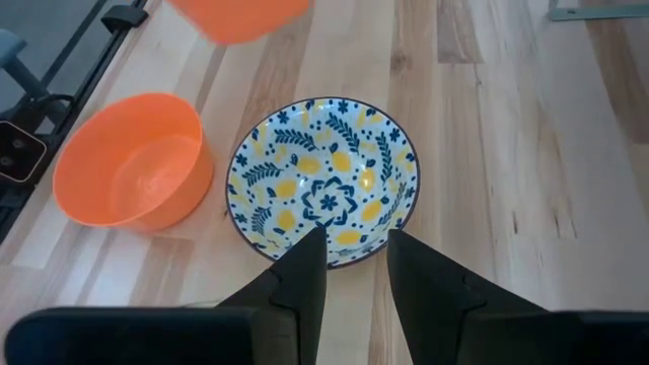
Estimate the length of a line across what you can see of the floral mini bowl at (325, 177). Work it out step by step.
Physical size ≈ 12.1 cm
Edges: (228, 168), (418, 194)
Size in the image = √((418 - 228)² + (194 - 168)²) = 192 px
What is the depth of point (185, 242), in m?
0.257
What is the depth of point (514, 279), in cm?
21.0
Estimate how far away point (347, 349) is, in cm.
20.5
